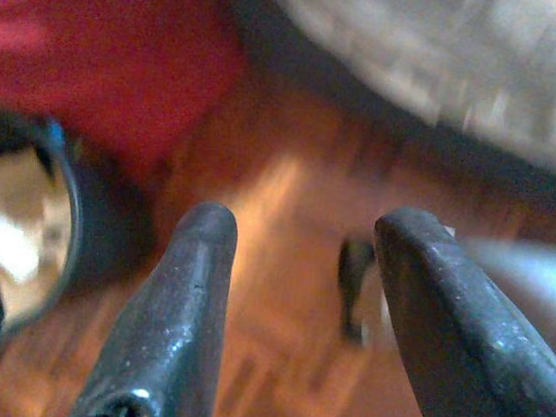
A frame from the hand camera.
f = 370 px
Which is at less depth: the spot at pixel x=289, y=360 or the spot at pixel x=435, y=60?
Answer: The spot at pixel x=435, y=60
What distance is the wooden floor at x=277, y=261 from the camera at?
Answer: 68.8 centimetres
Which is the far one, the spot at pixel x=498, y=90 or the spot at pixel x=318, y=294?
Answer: The spot at pixel x=318, y=294
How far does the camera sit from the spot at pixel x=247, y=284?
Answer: 69.2 centimetres
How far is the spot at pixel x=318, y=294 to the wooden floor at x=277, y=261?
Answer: 9.8 centimetres
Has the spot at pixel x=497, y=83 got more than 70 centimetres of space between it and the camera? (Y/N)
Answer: N
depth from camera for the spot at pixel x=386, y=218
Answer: 9.6 centimetres
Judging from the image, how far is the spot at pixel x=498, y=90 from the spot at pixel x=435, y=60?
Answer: 7.8 centimetres
